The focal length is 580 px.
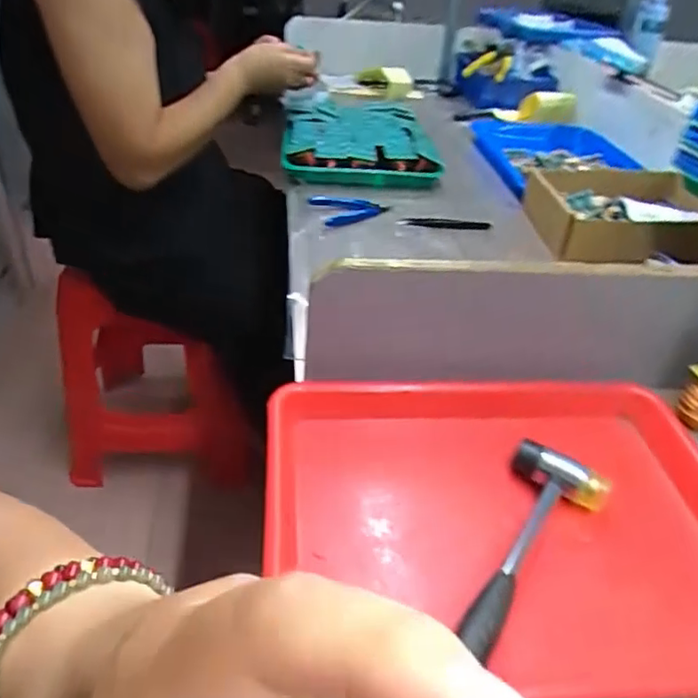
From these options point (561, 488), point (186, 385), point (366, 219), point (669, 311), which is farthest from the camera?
point (186, 385)

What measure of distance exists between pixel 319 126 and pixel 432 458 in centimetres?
70.5

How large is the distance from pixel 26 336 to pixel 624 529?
5.990ft

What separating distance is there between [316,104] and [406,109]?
0.157 metres

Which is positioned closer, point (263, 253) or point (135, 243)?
point (263, 253)

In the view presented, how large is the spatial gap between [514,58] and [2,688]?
4.441 ft

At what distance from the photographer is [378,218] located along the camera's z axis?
2.548 feet

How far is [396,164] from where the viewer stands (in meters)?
0.838

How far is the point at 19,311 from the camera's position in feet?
5.851

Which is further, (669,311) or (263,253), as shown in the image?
(263,253)

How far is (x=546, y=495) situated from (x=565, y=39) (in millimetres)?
1171

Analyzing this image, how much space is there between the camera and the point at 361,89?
1.265m

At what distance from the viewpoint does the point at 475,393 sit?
0.479 meters

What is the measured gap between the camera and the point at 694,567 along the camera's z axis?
1.281ft

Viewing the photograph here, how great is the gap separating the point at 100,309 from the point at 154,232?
244 millimetres

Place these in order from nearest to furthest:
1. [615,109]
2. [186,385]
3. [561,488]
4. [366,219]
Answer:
[561,488] → [366,219] → [615,109] → [186,385]

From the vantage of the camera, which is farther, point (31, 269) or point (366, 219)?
point (31, 269)

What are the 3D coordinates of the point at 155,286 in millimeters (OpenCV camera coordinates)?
(-340, -110, 1014)

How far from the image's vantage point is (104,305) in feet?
3.474

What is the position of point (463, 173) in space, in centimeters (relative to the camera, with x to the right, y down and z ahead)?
(20.2, -31.0, 102.0)

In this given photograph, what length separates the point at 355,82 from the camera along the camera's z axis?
1286 millimetres

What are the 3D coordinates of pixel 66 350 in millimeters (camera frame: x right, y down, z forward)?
(-570, 3, 1162)

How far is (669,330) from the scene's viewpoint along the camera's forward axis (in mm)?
522
